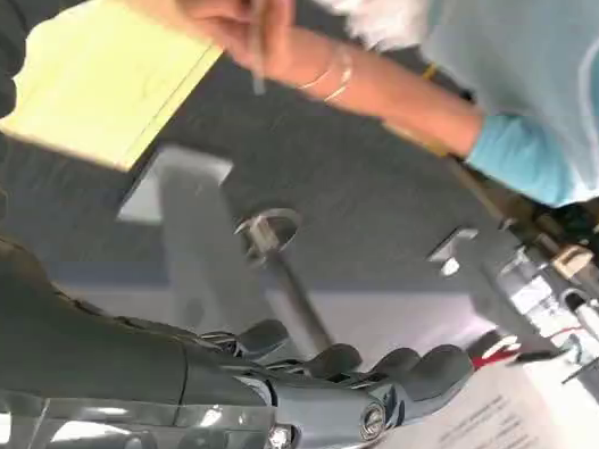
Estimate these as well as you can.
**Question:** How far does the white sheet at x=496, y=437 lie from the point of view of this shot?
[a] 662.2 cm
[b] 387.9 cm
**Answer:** [a]

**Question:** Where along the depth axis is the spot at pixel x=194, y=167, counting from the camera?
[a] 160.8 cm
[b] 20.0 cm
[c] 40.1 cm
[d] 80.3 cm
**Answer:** [a]

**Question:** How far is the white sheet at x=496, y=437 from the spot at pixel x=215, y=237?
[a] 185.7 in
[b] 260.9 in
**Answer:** [b]

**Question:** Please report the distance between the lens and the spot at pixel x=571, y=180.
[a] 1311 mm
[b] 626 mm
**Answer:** [b]

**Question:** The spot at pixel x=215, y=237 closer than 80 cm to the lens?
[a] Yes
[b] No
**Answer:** [b]

